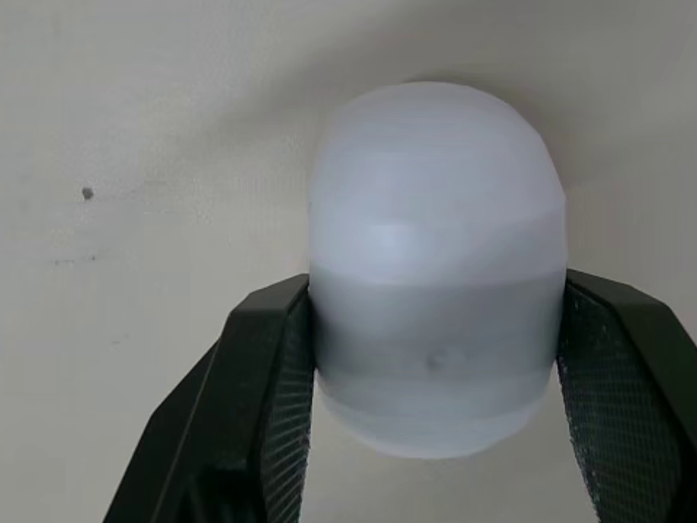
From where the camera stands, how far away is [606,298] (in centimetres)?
7.5

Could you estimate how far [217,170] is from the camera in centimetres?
11.3

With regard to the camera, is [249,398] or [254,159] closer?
[249,398]

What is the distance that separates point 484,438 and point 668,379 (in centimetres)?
3.1

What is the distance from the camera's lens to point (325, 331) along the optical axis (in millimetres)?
86

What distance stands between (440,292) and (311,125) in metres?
0.047

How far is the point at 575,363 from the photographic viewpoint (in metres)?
0.084

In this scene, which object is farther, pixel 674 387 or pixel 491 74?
pixel 491 74

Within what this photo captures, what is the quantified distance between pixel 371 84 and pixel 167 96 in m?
0.040

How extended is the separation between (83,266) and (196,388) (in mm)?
67

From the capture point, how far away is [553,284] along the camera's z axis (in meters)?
0.082

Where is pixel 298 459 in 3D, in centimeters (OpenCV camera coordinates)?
(-0.7, 2.7, 7.8)

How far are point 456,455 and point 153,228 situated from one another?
7.5cm

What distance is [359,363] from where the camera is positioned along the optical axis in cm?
8.4

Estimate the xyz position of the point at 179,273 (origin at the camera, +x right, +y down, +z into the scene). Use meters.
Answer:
(-0.035, 0.003, 0.120)

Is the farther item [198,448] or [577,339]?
[577,339]

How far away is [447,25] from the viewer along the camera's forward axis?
0.323ft

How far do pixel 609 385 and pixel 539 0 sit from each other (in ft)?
0.216

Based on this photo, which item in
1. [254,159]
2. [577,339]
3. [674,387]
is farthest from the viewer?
[254,159]

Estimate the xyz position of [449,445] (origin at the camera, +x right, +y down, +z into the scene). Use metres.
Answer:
(0.015, 0.028, 0.085)

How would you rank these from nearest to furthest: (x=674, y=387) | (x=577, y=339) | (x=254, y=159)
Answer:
(x=674, y=387) < (x=577, y=339) < (x=254, y=159)

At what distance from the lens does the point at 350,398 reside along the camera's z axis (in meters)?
0.086

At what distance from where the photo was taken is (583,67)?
0.097m
